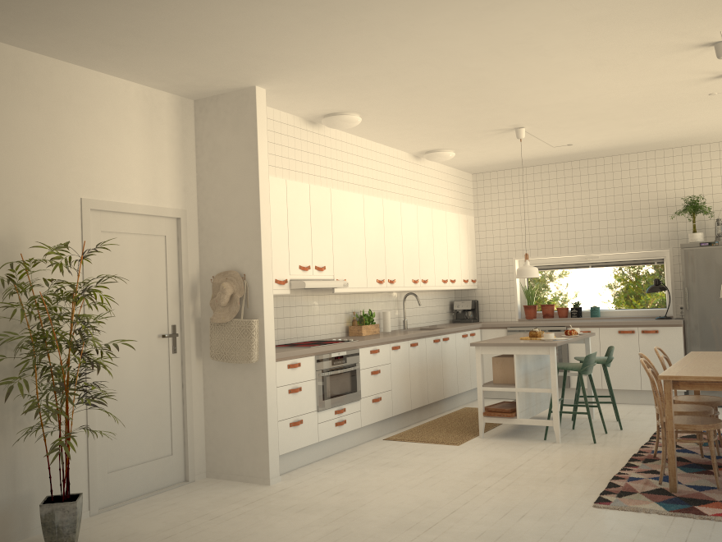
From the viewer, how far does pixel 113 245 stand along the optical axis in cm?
491

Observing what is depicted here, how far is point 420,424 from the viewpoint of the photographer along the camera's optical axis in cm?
747

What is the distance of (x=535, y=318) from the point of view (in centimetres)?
931

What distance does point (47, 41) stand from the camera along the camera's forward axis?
4.24 m

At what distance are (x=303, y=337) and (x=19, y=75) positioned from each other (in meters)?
3.37

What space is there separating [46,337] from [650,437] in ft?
16.5

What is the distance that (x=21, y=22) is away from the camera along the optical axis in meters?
3.95

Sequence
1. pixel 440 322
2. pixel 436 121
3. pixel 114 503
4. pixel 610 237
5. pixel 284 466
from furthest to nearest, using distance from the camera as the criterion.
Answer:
pixel 440 322 → pixel 610 237 → pixel 436 121 → pixel 284 466 → pixel 114 503

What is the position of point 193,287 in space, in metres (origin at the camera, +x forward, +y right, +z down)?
(5.50, -1.28, 0.12)

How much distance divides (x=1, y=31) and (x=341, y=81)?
2.27 m

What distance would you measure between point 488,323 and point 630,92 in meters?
3.73

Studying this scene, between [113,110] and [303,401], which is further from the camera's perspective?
[303,401]

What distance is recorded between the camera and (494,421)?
6.58 metres

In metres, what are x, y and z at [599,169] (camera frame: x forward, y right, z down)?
(8.92, 2.90, -1.23)

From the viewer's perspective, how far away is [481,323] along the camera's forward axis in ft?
30.3

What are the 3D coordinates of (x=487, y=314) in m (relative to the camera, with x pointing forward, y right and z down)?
(9.61, 1.67, 0.58)

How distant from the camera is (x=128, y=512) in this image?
15.2 ft

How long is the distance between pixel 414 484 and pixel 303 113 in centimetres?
315

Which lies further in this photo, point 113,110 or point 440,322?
point 440,322

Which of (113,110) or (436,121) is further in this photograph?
(436,121)

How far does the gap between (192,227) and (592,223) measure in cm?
536

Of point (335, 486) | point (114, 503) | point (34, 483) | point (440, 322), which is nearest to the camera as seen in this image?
point (34, 483)

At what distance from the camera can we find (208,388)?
551cm
